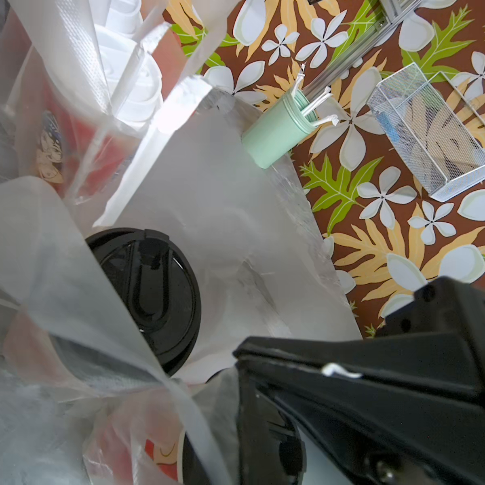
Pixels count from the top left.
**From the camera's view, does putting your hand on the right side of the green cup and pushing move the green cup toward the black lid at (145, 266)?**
Yes.

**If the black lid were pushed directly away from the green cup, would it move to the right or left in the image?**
Left.

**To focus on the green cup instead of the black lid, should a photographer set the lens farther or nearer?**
Farther.

